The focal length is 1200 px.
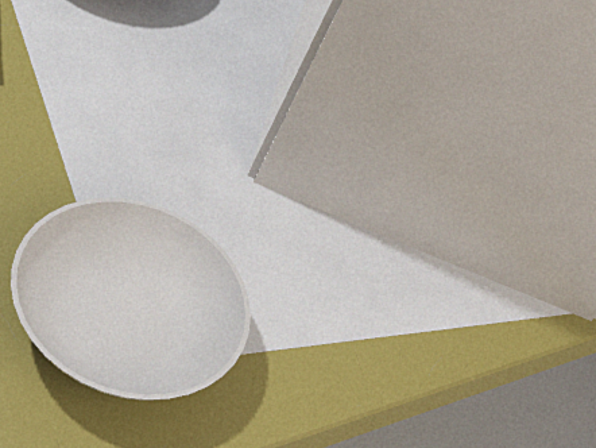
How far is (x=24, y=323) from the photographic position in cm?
61.2

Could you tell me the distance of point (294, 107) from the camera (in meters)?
0.73

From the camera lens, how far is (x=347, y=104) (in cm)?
72.1

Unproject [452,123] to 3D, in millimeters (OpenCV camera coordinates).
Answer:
(91, -59, 716)

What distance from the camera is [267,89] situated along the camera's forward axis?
0.84 meters

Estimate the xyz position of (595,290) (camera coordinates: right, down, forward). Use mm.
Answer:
(190, 43, 789)

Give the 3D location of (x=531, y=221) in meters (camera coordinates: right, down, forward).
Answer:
(0.145, -0.001, 0.758)

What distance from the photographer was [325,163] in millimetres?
757

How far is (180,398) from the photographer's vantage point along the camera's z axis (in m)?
0.65

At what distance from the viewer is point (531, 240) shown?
0.77 m

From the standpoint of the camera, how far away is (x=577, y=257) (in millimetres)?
772

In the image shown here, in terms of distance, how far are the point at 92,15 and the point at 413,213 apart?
26.3 centimetres

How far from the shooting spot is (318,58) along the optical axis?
702 mm
